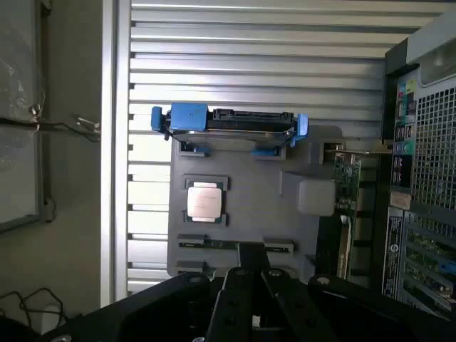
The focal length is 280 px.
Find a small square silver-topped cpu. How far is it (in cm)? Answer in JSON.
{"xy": [203, 199], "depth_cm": 34.9}
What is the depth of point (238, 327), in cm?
7.3
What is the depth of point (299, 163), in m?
0.357
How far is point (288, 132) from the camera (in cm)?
21.3
